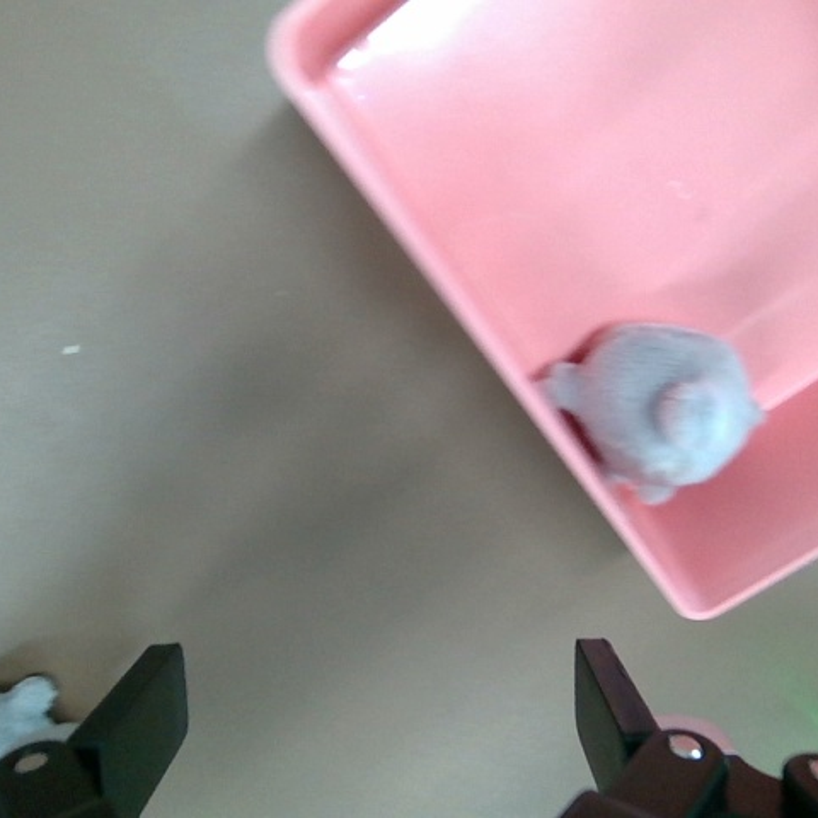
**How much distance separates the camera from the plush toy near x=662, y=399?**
The camera is 12.3 inches from the plush toy near x=662, y=399.

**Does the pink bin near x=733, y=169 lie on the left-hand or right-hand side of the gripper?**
Right for the pink bin near x=733, y=169.

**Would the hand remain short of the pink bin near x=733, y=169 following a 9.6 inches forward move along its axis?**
No.

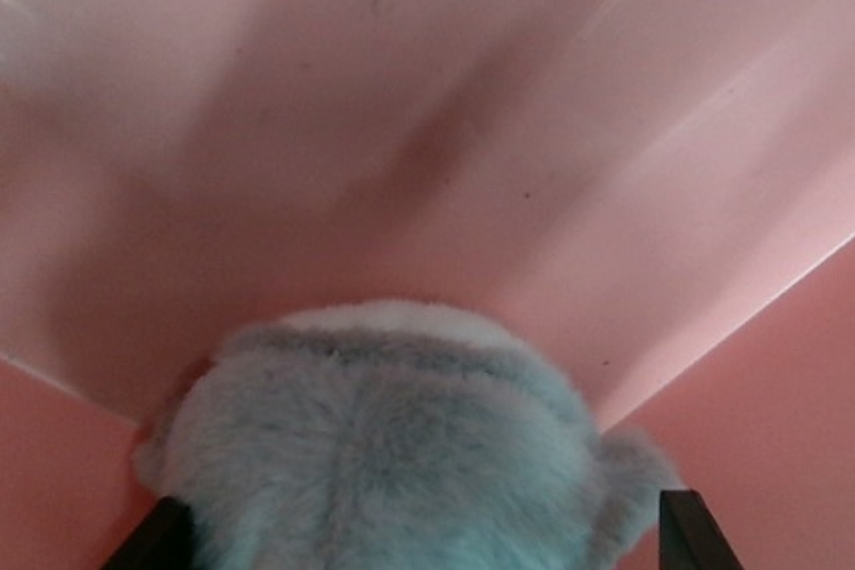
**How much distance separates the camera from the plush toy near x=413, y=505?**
The camera is 5.3 inches from the plush toy near x=413, y=505.

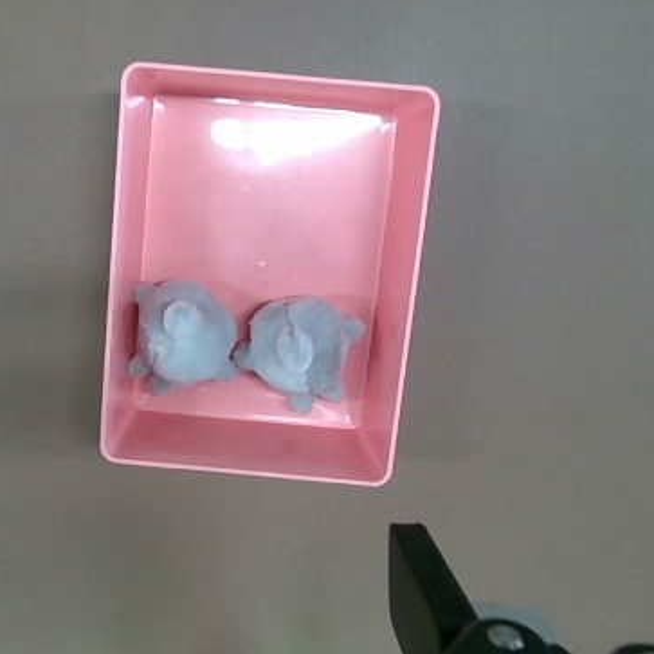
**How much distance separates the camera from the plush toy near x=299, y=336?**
The camera is 22.9 inches from the plush toy near x=299, y=336.

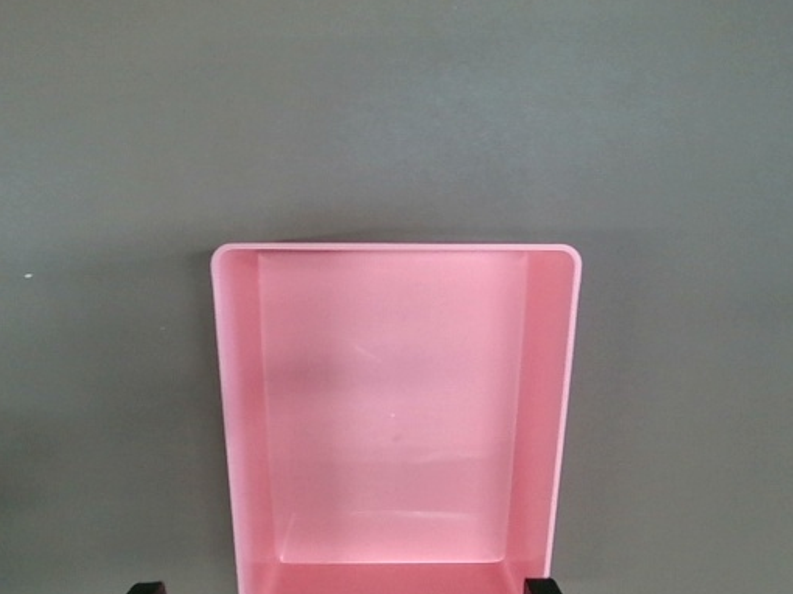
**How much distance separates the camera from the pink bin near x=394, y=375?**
The camera is 20.4 inches from the pink bin near x=394, y=375.

